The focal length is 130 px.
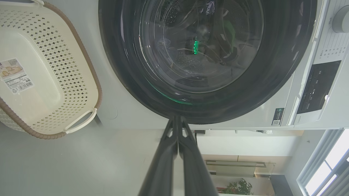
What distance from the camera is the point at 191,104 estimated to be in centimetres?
41.7
